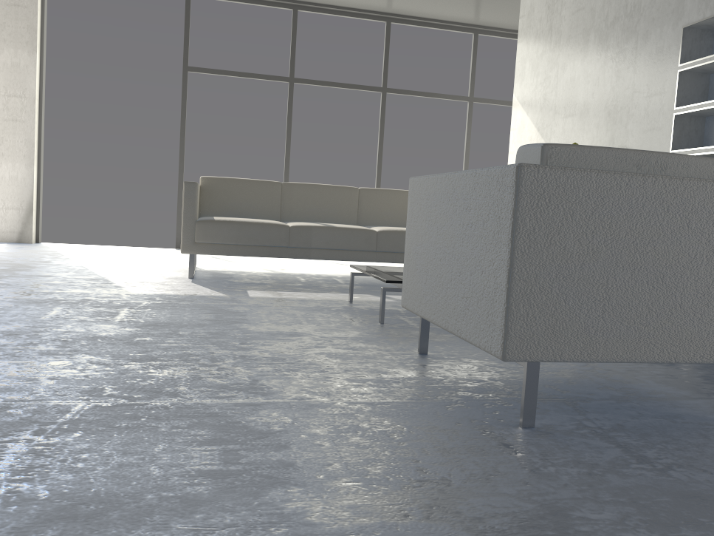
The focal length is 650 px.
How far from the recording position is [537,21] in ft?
18.3

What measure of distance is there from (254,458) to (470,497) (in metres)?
0.40

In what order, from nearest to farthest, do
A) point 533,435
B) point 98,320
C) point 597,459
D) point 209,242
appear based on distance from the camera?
point 597,459 < point 533,435 < point 98,320 < point 209,242

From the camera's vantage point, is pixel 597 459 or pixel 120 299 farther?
pixel 120 299

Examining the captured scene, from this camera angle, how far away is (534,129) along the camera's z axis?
219 inches

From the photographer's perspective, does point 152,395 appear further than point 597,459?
Yes

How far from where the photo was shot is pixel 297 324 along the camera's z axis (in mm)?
2643

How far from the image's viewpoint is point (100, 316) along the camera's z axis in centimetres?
257

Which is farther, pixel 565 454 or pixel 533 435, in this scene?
pixel 533 435

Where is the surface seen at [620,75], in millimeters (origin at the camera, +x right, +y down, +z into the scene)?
(1779, -1300, 4401)

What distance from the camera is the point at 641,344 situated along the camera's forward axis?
1.52 meters

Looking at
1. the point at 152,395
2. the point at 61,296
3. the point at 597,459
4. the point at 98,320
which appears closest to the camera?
the point at 597,459

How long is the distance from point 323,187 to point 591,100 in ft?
6.71

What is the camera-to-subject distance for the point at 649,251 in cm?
150

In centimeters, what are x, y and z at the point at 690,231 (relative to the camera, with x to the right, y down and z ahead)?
(78, -9, 152)

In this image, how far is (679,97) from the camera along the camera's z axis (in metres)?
3.86

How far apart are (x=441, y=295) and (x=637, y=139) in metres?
2.98

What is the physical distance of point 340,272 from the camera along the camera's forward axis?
5.06 meters

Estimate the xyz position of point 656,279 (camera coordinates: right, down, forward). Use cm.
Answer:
(69, 3, 151)

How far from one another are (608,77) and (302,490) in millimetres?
4254

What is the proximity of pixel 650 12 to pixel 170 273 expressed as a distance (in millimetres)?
3478

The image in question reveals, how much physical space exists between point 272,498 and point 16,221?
578cm

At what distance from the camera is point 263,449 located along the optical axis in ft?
4.15
